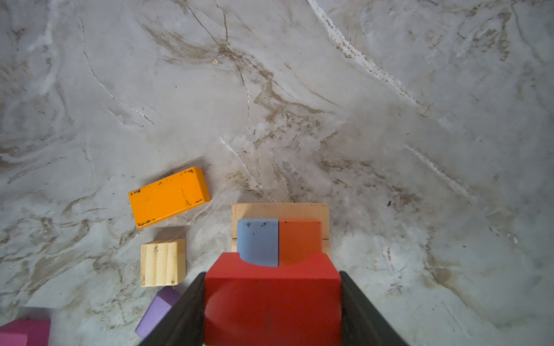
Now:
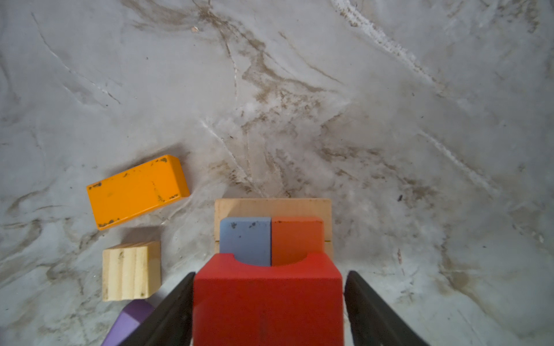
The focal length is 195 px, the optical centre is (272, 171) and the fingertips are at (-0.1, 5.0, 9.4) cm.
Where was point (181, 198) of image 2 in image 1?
[204, 203]
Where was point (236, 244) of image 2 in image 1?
[251, 240]
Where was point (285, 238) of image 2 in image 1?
[290, 236]
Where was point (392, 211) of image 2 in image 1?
[382, 215]
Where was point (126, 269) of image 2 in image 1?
[160, 260]
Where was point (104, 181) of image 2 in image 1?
[143, 188]
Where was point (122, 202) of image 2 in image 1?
[157, 205]
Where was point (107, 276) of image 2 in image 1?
[144, 266]
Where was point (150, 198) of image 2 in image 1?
[179, 202]
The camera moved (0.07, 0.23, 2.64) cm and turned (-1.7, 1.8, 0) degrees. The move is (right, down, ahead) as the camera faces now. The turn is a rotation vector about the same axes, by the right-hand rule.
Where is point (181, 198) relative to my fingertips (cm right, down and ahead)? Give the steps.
In image 1: (204, 203)
Lens distortion: small
Without the rotation = (204, 203) rotated by (1.7, -1.8, 0) degrees = (197, 197)
Disparity in x = 197 - 181 = 16 px
Pixels from centre = 197 - 272 = -75 px
Depth = (focal length * move right - pixels from centre * move ahead) / disparity = (195 * 0.07 - (-75) * 2.64) / 16 = (13.65 - (-198)) / 16 = 211.65 / 16 = 13.2 cm
Right of the camera = (x - centre x) * depth / focal length = (181 - 272) * 13.2 / 195 = -6.2 cm
Down from the camera = (y - centre y) * depth / focal length = (198 - 171) * 13.2 / 195 = 1.8 cm
From the fingertips = (right, down, depth) - fingertips = (-6.2, 1.8, 13.2) - (-0.1, 5.0, 9.4) = (-6.1, -3.2, 3.8) cm
If I closed now, would that point be between the fingertips? no
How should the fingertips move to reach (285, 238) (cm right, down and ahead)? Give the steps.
In image 1: (290, 236)
Lens distortion: small
Without the rotation = (290, 236) rotated by (1.7, -1.8, 0) degrees = (284, 229)
Disparity in y = 229 - 238 = -9 px, too small to triangulate
Depth by eye: about 10.7 cm
Right of the camera: about 0.7 cm
Down from the camera: about 3.4 cm
From the fingertips = (right, down, depth) - fingertips = (0.7, 3.4, 10.7) - (-0.1, 5.0, 9.4) = (0.8, -1.6, 1.3) cm
If I closed now, would that point be between the fingertips? no
